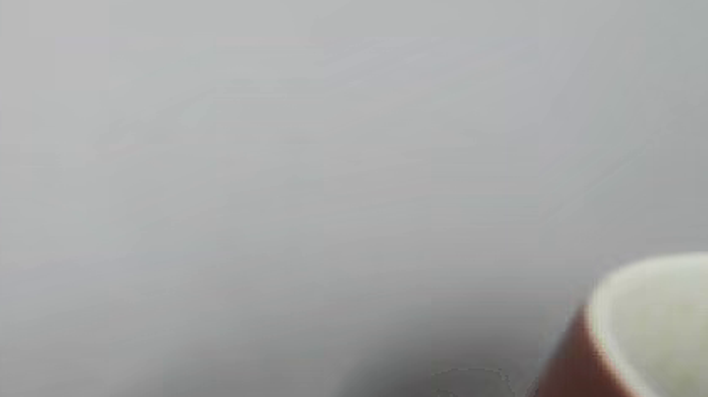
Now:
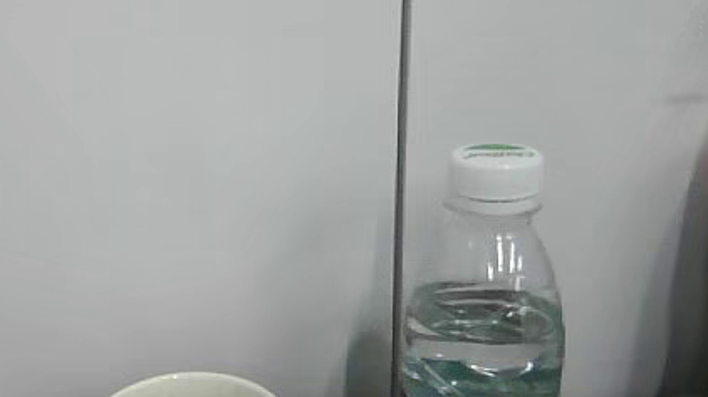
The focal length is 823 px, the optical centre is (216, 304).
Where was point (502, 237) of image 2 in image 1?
out of view
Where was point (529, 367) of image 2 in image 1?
out of view
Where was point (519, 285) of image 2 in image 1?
out of view
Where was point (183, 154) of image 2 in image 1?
out of view
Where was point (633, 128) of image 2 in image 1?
out of view
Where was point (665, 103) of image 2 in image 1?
out of view
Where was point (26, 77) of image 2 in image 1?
out of view
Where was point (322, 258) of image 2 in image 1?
out of view
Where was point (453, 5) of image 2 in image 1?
out of view
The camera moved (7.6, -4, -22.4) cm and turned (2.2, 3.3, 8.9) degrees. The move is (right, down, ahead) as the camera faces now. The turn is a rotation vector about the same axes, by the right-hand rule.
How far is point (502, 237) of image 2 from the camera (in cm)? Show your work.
Same point in image 1: out of view, so can't triangulate
Depth by eye ≈ 28.6 cm
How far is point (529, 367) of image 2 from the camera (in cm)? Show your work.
Same point in image 1: out of view, so can't triangulate
Depth by eye ≈ 29.2 cm
